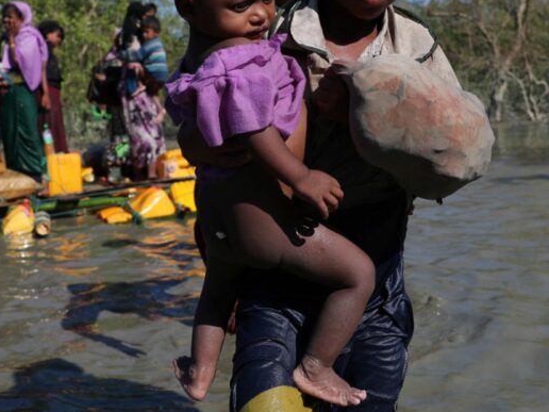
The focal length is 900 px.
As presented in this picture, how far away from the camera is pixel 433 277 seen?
539 centimetres

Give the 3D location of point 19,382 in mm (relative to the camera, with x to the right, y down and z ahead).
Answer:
(-1088, 752, 3871)

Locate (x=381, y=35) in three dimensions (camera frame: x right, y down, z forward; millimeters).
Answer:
(275, -439, 2320)

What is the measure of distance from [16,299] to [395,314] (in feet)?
11.9

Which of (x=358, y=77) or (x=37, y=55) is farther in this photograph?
(x=37, y=55)

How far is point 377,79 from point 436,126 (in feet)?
0.54

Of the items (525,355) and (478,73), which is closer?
(525,355)

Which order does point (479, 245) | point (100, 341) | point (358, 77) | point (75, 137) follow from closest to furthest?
point (358, 77) < point (100, 341) < point (479, 245) < point (75, 137)

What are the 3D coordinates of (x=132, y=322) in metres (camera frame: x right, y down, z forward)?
(-0.75, 0.61, 4.80)

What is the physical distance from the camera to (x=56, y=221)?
897 centimetres

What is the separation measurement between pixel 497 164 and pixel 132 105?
513cm

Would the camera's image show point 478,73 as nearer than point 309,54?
No

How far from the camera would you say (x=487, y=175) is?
10.8 m

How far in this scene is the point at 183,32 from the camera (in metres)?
32.7

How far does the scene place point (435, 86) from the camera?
6.58 ft

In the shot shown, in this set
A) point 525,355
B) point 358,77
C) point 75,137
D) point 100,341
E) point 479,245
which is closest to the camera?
point 358,77

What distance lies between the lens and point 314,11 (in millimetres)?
2224

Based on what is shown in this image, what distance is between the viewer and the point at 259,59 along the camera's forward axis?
2030 millimetres

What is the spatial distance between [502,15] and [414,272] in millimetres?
20593

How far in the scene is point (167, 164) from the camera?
32.4 ft

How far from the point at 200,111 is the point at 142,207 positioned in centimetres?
691

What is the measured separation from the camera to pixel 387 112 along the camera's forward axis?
1968mm

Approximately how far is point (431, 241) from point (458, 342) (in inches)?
105
